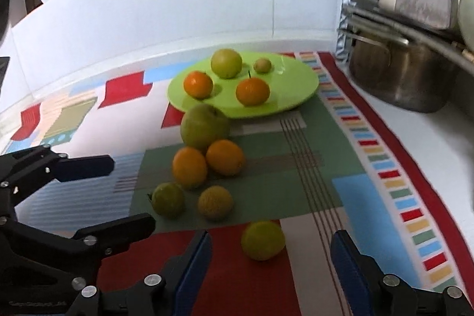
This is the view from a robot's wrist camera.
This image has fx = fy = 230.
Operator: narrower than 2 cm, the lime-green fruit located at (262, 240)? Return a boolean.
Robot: False
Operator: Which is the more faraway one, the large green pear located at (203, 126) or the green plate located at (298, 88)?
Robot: green plate
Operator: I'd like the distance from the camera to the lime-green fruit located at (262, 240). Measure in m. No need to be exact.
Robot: 0.15
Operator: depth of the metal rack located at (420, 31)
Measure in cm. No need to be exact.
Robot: 20
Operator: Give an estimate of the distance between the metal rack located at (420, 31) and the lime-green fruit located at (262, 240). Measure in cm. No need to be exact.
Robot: 29
